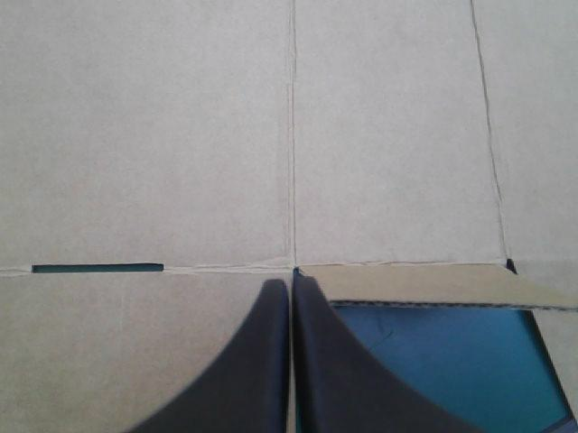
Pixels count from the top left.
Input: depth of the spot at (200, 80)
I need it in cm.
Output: 25.0 centimeters
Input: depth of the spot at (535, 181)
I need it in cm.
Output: 24.4 centimeters
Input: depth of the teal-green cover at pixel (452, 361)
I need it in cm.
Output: 20.6 centimeters
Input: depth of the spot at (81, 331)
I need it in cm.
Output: 21.8 centimeters
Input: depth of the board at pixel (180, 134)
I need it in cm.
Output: 24.2 centimeters
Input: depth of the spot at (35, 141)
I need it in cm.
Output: 23.9 centimeters
